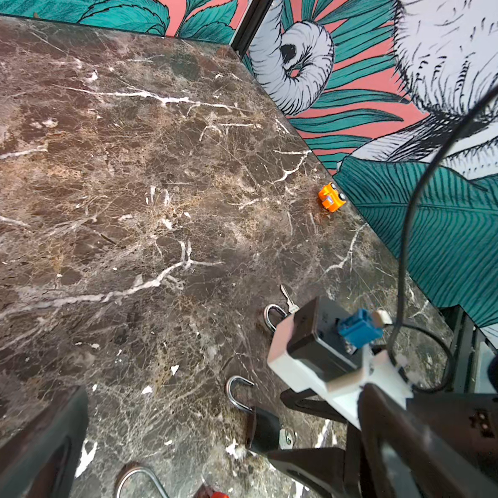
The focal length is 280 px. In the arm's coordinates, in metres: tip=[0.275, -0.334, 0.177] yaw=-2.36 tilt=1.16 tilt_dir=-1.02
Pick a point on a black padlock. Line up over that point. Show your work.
Black padlock: at (262, 426)
Spot straight below the gripper: (115, 434)
Offset right in the image ≈ 0.124 m
Offset up in the image ≈ 0.008 m
Image right, in the arm's axes = (cos(yaw), sin(yaw)) = (cos(-2.36), sin(-2.36)) = (-0.710, -0.704)
Image up, in the arm's axes = (-sin(yaw), cos(yaw)) = (0.704, -0.710)
Move = offset right * image right + offset up * image up = 0.124 * (-0.710, -0.704) + 0.008 * (0.704, -0.710) = (-0.082, -0.093) m
Target = tip + move = (0.275, -0.334) + (-0.082, -0.093) = (0.193, -0.427) m
Length of the move = sqrt((-0.082)^2 + (-0.093)^2) = 0.124 m
Lined up before moving (within 0.02 m)? 0.124 >= 0.02, so no
